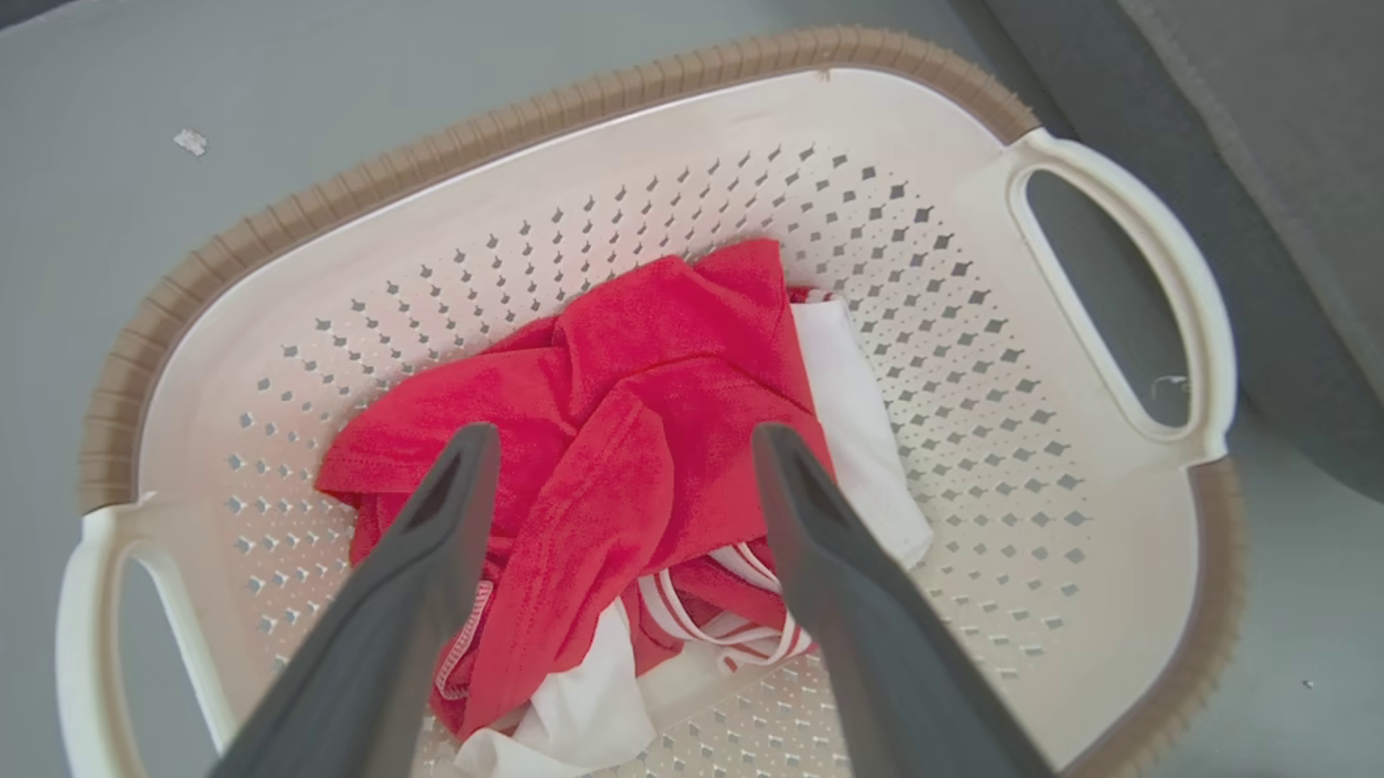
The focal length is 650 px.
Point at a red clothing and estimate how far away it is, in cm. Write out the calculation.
Pixel: (627, 390)
Opposite edges: (532, 324), (653, 666)
Size in pixels = sqrt((653 - 532)^2 + (666 - 324)^2) = 363 px
Physical size ≈ 14.6 cm
Distance from the camera = focal length * physical size / size in pixels = 650 * 14.6 / 363 = 26.1 cm
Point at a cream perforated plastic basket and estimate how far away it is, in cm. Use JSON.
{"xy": [831, 138], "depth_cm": 22.2}
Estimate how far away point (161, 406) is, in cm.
17.2
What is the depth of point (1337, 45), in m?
0.20
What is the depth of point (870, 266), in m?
0.26
